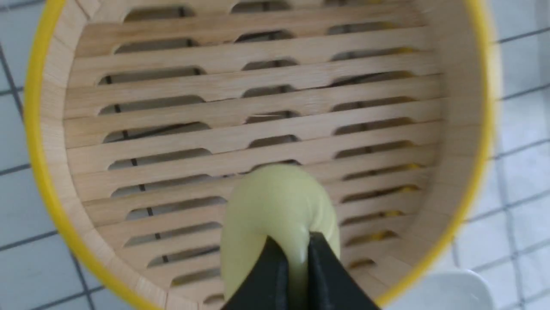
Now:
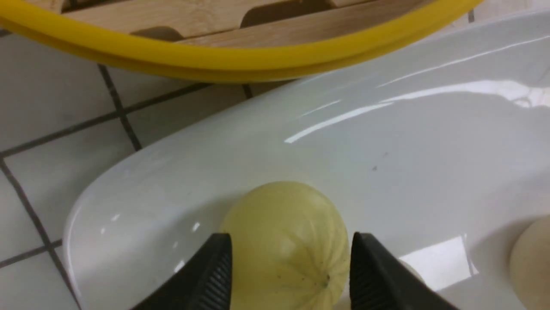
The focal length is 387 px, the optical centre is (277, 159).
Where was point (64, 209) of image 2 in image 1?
out of view
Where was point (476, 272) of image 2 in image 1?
out of view
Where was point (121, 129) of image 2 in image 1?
out of view
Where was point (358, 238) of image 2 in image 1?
on the gripper
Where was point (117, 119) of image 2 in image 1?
out of view
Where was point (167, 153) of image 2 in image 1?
out of view
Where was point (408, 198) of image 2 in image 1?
out of view
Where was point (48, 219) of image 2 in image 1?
out of view
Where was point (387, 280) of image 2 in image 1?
on the gripper
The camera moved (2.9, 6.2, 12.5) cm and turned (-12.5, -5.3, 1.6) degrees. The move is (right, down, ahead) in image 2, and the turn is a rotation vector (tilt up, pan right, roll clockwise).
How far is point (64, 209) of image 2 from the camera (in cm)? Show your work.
In image 1: out of view, so can't triangulate
Depth by eye ≈ 15.7 cm
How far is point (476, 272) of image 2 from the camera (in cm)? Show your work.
In image 1: out of view, so can't triangulate
Depth by eye ≈ 17.6 cm
